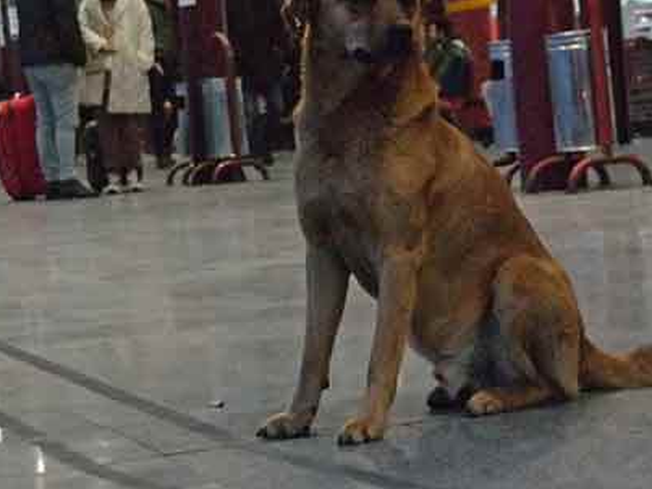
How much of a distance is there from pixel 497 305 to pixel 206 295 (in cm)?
262

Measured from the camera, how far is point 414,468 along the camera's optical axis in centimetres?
296

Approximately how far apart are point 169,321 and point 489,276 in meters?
2.05

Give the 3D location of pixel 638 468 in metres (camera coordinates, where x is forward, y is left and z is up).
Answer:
(2.81, -0.58, -0.41)

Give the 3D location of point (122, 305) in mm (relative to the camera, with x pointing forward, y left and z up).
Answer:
(5702, 768, -228)

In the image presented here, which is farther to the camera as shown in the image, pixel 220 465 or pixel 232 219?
pixel 232 219

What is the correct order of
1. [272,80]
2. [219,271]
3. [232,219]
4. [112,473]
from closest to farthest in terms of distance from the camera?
[112,473] → [219,271] → [232,219] → [272,80]

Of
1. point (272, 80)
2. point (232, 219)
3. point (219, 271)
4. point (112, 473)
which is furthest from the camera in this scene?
point (272, 80)

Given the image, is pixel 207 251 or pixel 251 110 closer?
pixel 207 251

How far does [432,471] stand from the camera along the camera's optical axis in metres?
2.92

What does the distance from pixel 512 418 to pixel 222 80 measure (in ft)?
35.7

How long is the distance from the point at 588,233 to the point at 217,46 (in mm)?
7651

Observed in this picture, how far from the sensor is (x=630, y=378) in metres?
3.54

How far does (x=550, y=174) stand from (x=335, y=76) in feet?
21.9

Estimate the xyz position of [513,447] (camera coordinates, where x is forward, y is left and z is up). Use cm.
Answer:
(307, -38, -41)

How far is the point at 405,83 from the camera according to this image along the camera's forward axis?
330cm

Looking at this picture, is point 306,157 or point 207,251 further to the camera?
point 207,251

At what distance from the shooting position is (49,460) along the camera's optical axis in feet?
10.6

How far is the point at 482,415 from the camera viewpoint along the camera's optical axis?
3.38 meters

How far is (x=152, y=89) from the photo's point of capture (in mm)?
18840

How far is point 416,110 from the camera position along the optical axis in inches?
130

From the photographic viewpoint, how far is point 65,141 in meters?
12.8

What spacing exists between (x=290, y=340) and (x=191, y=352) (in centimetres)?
31
